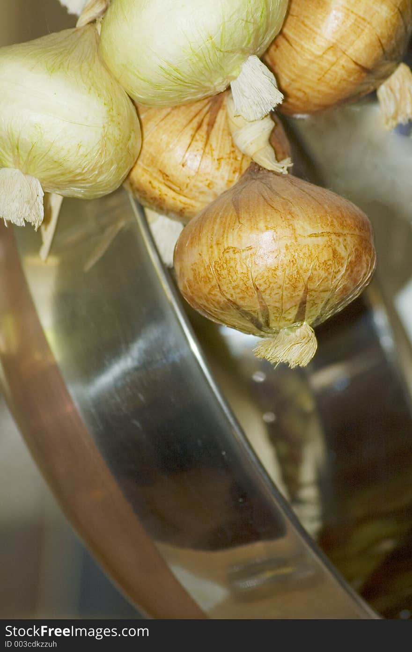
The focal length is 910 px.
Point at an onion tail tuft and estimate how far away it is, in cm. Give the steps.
Pixel: (255, 139)
Endpoints: (226, 102), (285, 173)
Size in pixels = sqrt((285 - 226)^2 + (173 - 102)^2) = 92 px
True size ≈ 3.3 cm
Depth = focal length * true size / size in pixels = 910 * 3.3 / 92 = 32.6 cm
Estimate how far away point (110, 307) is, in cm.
39.1
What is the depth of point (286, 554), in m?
0.372
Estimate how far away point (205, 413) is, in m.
0.364
